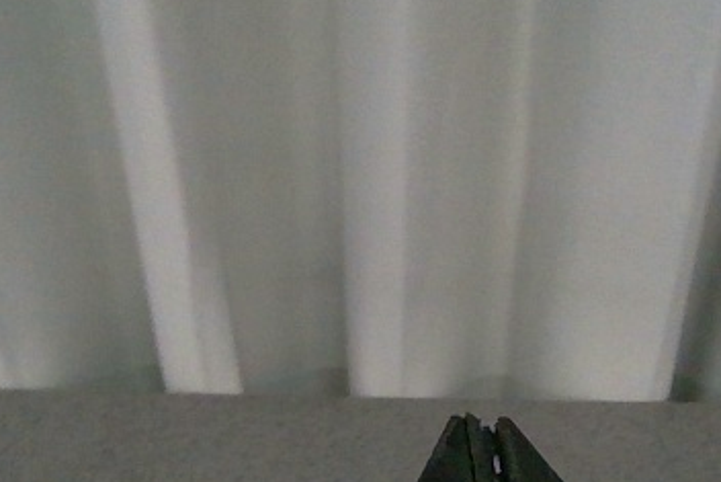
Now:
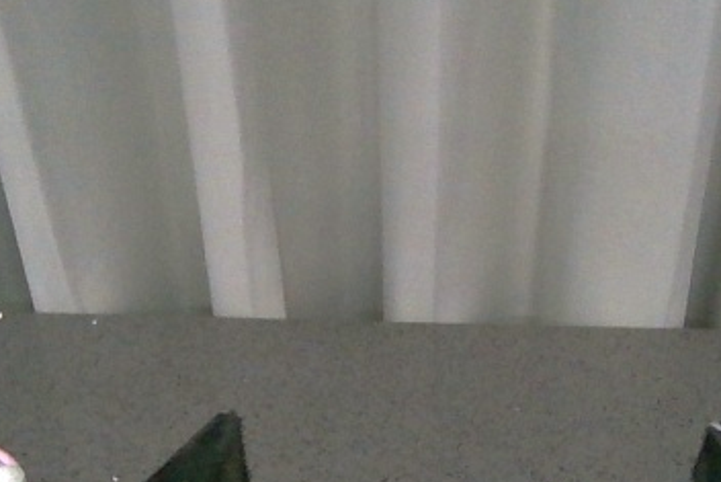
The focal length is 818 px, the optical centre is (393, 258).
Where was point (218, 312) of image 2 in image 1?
[168, 385]
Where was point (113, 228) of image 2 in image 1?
[50, 298]
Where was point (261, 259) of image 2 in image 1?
[212, 334]
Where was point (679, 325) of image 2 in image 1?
[665, 397]
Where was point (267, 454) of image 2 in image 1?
out of view
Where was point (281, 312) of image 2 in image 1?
[237, 385]
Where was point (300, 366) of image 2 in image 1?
[256, 455]
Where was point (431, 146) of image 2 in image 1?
[397, 219]
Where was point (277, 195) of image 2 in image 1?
[229, 267]
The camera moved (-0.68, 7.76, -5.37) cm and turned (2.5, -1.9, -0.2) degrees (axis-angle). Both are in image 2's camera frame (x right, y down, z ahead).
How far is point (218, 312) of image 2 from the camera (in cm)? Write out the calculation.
Same point in image 1: (168, 385)
Lens distortion: small
Without the rotation = (168, 385) rotated by (-2.5, 1.9, 0.2) degrees = (195, 420)
Disparity in y = 420 − 312 = 108 px
Pixels from centre = 420 − 258 = 162 px
Depth = (focal length × move down − pixels from centre × move ahead) / disparity = (818 × 7.76 − 162 × (-5.37)) / 108 = (6347.68 − (-869.94)) / 108 = 7217.62 / 108 = 66.8 cm
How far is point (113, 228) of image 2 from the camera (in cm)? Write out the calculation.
Same point in image 1: (50, 298)
Lens distortion: small
Without the rotation = (50, 298) rotated by (-2.5, 1.9, 0.2) degrees = (80, 332)
Disparity in y = 332 − 228 = 104 px
Pixels from centre = 332 − 258 = 74 px
Depth = (focal length × move down − pixels from centre × move ahead) / disparity = (818 × 7.76 − 74 × (-5.37)) / 104 = (6347.68 − (-397.38)) / 104 = 6745.06 / 104 = 64.9 cm
